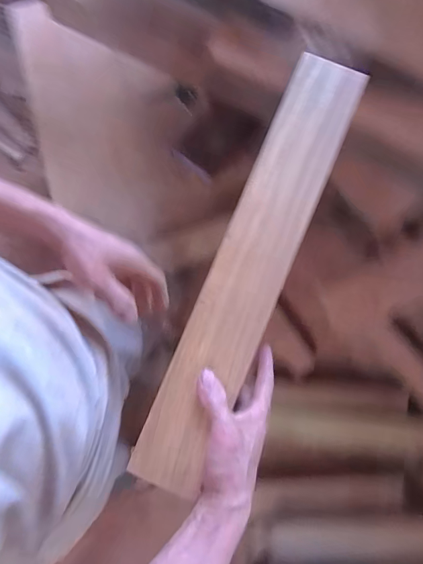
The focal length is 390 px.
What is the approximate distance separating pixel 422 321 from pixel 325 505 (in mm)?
560

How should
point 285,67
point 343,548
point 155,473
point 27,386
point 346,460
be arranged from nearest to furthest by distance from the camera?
1. point 27,386
2. point 155,473
3. point 285,67
4. point 343,548
5. point 346,460

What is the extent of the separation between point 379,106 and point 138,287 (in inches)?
15.55

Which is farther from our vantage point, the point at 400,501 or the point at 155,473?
the point at 400,501

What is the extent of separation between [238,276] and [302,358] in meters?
0.856

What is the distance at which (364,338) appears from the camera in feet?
3.745

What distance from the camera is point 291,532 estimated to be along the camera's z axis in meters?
0.996

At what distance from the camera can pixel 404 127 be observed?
1.718 feet

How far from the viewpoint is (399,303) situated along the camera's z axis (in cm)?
108.7

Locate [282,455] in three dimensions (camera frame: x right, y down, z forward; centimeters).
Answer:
(20.1, 49.3, 110.5)

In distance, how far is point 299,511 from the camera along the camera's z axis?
1034 mm

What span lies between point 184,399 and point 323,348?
87.4cm

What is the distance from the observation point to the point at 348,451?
3.546 feet

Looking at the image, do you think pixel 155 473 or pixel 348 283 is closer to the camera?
pixel 155 473

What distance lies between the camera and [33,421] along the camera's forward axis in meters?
0.297

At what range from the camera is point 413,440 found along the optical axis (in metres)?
1.040

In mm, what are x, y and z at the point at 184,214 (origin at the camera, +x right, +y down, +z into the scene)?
(-70, -173, 996)

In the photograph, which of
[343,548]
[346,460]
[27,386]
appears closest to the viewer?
[27,386]

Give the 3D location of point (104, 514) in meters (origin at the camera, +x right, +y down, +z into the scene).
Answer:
(-0.297, 0.646, 1.081)

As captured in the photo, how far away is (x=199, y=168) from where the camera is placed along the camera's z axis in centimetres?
90.2

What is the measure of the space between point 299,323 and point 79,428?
0.953 m

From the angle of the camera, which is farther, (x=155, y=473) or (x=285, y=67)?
(x=285, y=67)

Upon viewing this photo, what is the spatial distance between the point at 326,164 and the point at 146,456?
37.2cm
